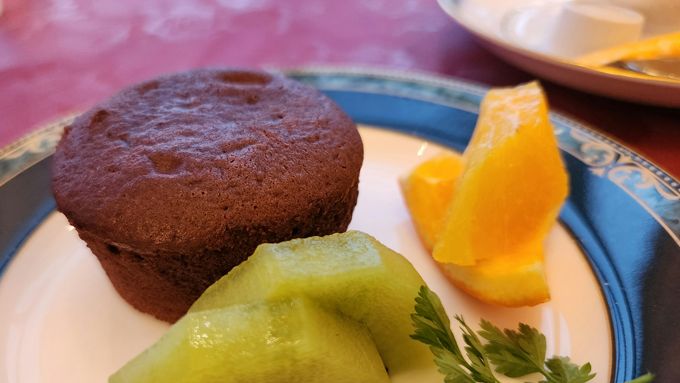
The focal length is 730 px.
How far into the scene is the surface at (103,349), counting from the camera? roughly 161 millimeters
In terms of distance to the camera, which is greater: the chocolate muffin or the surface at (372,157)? the surface at (372,157)
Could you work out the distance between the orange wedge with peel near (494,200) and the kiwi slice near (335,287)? roughly 46 millimeters
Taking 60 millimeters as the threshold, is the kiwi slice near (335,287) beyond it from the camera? yes
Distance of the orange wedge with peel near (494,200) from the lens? roughly 161 millimeters
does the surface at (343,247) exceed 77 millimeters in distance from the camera yes
